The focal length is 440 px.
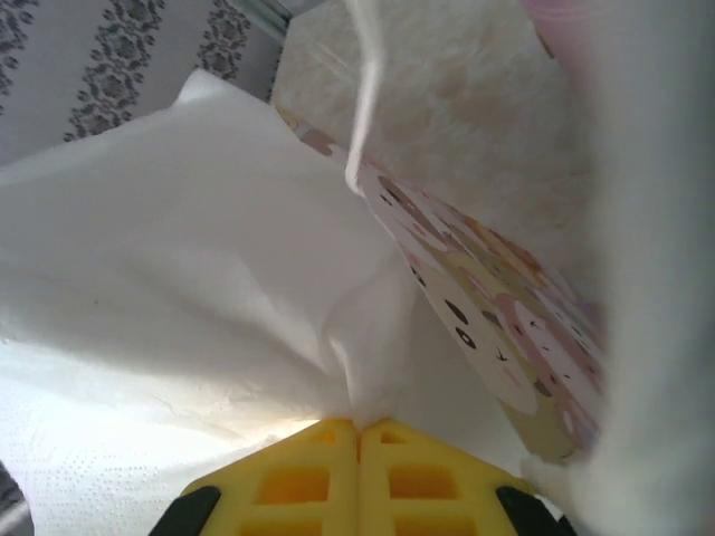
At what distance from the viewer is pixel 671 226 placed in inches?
11.62

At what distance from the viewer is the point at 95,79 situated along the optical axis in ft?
1.946

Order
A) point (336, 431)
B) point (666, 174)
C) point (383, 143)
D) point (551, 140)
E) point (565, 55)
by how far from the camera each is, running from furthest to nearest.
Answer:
point (383, 143) > point (551, 140) > point (666, 174) > point (565, 55) > point (336, 431)

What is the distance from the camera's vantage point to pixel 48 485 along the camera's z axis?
0.118 metres

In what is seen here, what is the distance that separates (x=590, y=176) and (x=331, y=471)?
344 millimetres

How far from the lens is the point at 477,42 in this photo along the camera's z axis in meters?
0.445

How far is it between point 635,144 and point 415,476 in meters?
0.343

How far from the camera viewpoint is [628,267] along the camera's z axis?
307 mm

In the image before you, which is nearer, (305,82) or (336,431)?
(336,431)

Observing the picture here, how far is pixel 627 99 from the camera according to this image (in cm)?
28.7

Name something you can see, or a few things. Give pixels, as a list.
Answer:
- white napkin (168, 279)

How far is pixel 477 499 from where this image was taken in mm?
61

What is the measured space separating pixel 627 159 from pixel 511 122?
109 mm

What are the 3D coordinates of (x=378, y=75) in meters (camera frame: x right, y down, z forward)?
(0.025, -0.241, 0.533)

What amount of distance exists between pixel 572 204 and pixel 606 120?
66 millimetres

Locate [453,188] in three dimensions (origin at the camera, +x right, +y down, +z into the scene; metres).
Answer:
(0.092, -0.082, 0.425)

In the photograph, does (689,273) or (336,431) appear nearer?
(336,431)

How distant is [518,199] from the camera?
1.232 ft
